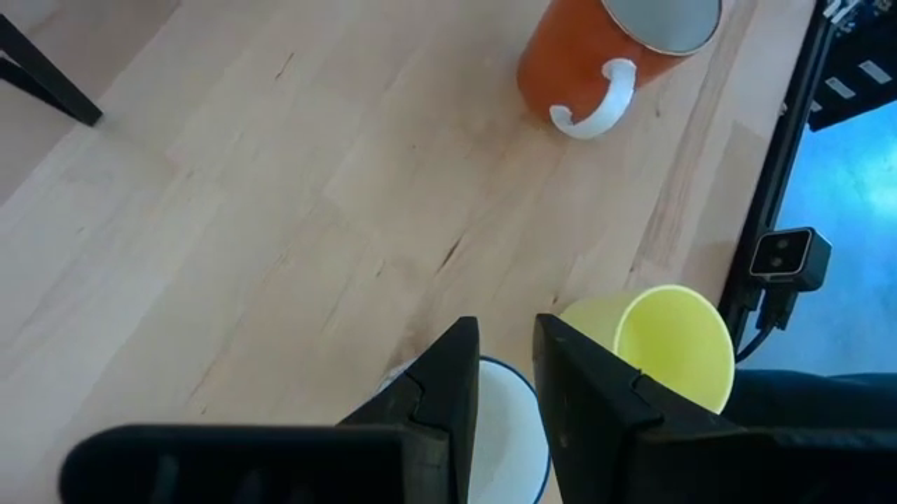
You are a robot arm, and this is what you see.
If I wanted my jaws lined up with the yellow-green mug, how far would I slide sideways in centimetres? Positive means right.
12

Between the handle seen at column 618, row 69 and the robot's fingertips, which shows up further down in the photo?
the robot's fingertips

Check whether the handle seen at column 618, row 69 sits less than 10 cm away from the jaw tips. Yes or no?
no

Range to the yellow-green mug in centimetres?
30

